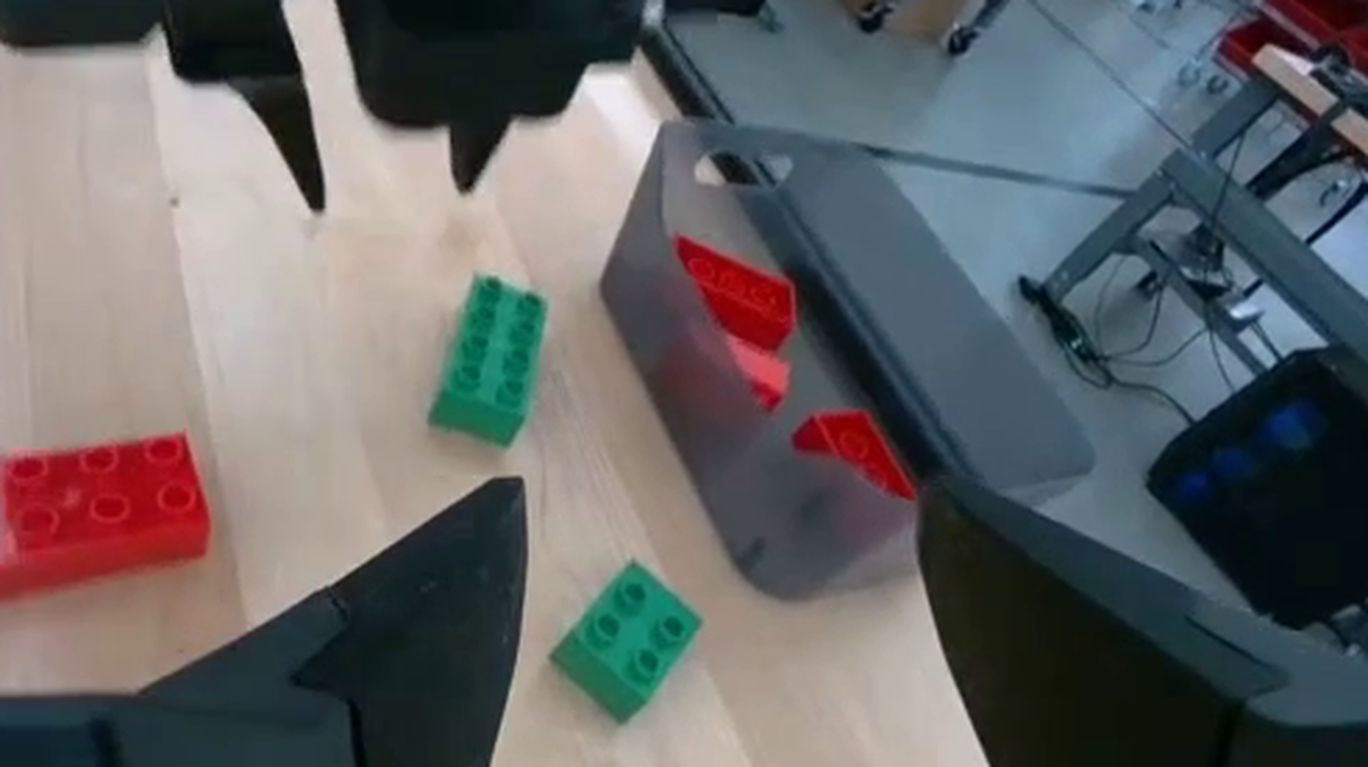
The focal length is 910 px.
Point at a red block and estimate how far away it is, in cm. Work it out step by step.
Pixel: (37, 521)
Edges: (45, 454), (72, 581)
Apparent size = √((72 - 45)² + (581 - 454)²) = 130 px
Real size ≈ 3.4 cm
Distance = focal length × real size / apparent size = 910 × 3.4 / 130 = 23.8 cm
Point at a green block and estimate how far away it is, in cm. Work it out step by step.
Pixel: (618, 654)
Edges: (587, 690), (671, 593)
Apparent size = √((671 - 587)² + (690 - 593)²) = 128 px
Real size ≈ 4.0 cm
Distance = focal length × real size / apparent size = 910 × 4.0 / 128 = 28.4 cm
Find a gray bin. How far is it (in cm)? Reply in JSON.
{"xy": [902, 351], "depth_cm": 42.6}
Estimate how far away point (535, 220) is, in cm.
42.4
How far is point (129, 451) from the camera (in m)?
0.25
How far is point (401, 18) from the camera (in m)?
0.16
